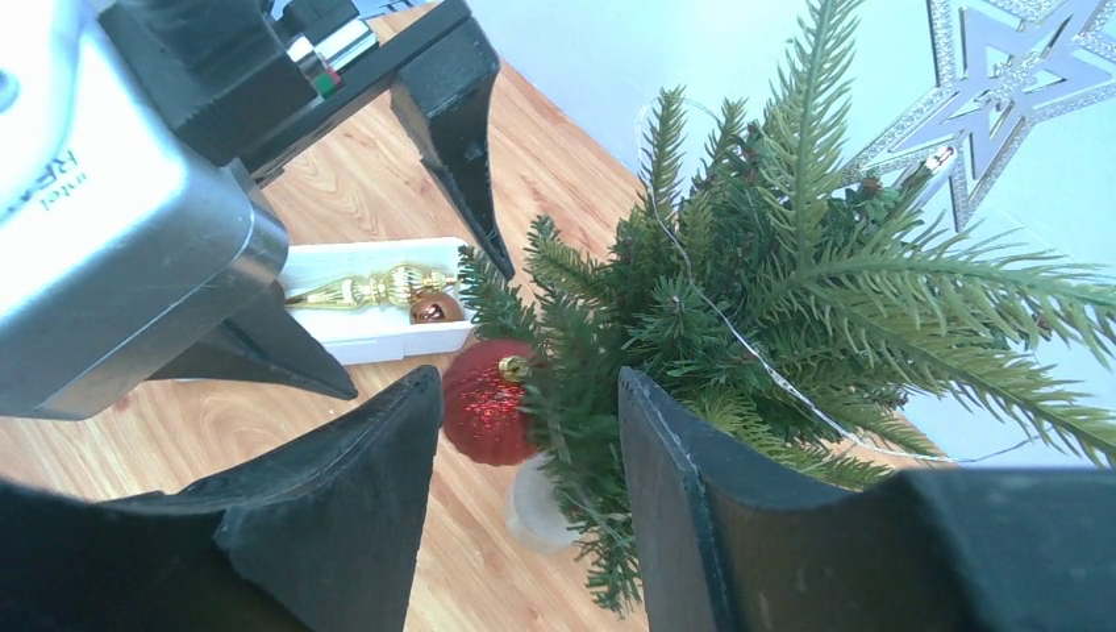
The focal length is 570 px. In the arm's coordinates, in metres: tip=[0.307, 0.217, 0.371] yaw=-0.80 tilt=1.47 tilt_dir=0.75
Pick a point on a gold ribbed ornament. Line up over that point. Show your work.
Gold ribbed ornament: at (396, 289)
Where the gripper would land: (436, 586)
Gap right in the picture: about -0.067 m
Gap up in the picture: about 0.245 m
Picture right, in the arm's axes = (cos(yaw), sin(yaw)) = (cos(-0.80), sin(-0.80)) = (0.697, -0.717)
Picture up, in the arm's axes = (-sin(yaw), cos(yaw)) = (0.717, 0.697)
Move = gap right * picture right + gap up * picture up = -0.067 * (0.697, -0.717) + 0.245 * (0.717, 0.697) = (0.129, 0.219) m
New position = tip + move = (0.307, 0.217) + (0.129, 0.219) = (0.436, 0.436) m
Distance to move = sqrt(0.129^2 + 0.219^2) = 0.254 m
Lined up before moving (within 0.02 m)? 0.254 >= 0.02, so no
